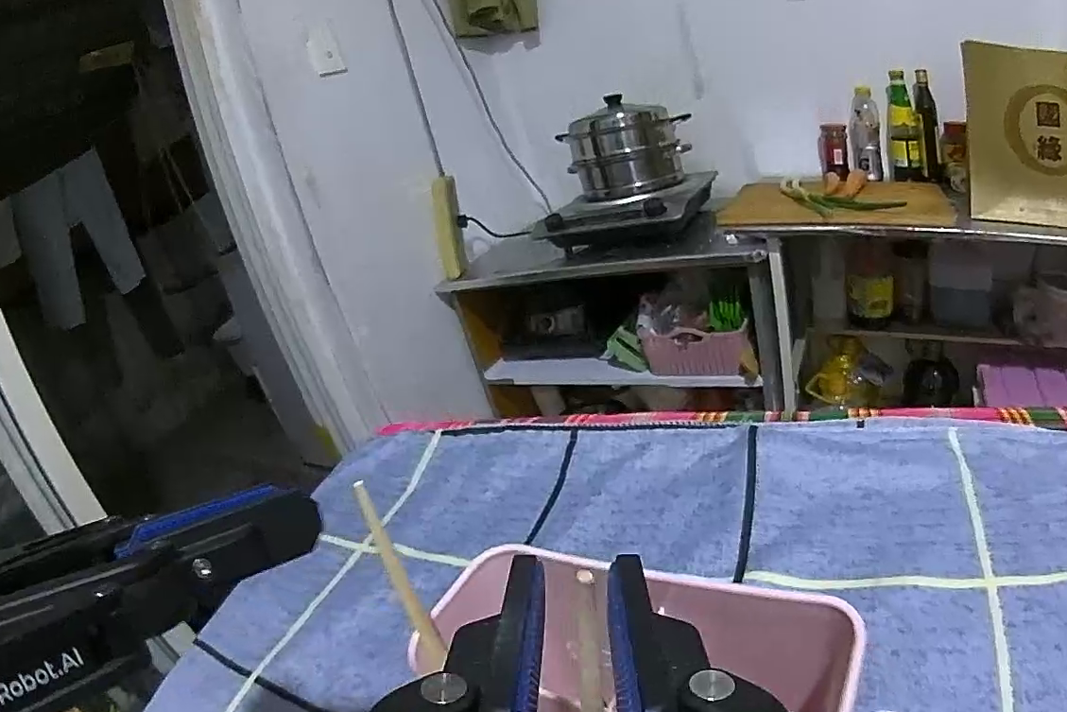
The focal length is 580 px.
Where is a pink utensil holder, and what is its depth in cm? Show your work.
Position in the image: (681, 351)
Edges: (644, 355), (747, 349)
Size in the image = sqrt((747 - 644)^2 + (355 - 349)^2) = 103 px
Real size: about 21.4 cm
Depth = focal length * real size / size in the image = 580 * 21.4 / 103 = 120.5 cm
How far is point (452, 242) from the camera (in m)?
1.263
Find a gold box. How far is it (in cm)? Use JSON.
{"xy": [1034, 175], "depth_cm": 65.5}
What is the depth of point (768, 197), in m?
1.054
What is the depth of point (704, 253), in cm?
99.3
